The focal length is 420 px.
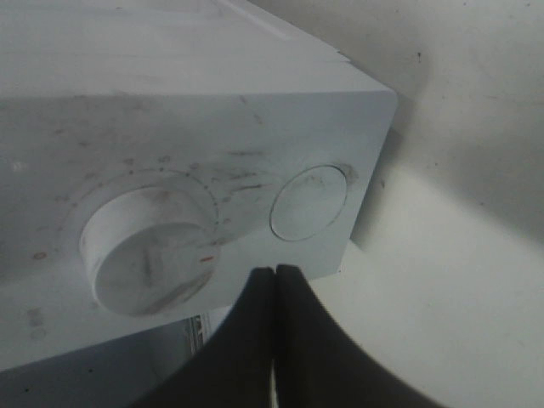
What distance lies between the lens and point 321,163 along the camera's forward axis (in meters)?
0.152

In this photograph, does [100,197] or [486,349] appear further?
[486,349]

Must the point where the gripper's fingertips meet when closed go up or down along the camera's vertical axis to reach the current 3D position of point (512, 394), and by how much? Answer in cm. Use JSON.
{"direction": "down", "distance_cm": 4.1}

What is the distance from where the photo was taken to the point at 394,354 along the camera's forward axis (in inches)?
7.76

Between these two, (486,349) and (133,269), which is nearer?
(133,269)

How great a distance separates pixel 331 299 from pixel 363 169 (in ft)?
0.324

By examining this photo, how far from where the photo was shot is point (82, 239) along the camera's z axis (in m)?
0.119

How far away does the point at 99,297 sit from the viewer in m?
0.115

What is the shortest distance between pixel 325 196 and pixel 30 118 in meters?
0.102

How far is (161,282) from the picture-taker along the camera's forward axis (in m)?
0.123

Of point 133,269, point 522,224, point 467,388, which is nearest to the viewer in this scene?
point 133,269

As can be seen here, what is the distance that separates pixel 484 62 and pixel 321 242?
8.9cm

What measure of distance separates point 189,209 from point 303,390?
6.9cm

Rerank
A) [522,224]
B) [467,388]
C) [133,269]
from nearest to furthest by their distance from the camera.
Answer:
[133,269] < [522,224] < [467,388]

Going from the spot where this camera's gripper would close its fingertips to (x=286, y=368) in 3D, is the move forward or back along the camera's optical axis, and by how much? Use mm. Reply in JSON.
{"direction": "back", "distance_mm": 36}

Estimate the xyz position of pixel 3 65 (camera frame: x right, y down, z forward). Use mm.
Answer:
(-65, -30, 104)

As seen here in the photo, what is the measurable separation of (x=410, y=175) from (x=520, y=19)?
2.66 inches

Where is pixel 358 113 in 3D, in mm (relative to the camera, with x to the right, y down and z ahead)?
(30, -26, 148)

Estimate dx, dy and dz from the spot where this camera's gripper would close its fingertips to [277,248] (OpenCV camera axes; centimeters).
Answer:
(0.2, -0.7, 4.6)

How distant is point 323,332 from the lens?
0.270 feet

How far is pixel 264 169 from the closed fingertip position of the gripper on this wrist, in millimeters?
42

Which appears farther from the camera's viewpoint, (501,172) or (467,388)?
(467,388)

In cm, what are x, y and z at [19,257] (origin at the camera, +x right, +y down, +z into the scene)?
(-6.7, 1.9, 11.5)

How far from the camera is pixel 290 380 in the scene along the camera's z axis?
7.9cm

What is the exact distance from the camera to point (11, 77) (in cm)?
9.9

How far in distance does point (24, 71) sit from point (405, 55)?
13.4 centimetres

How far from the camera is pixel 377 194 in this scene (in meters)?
0.194
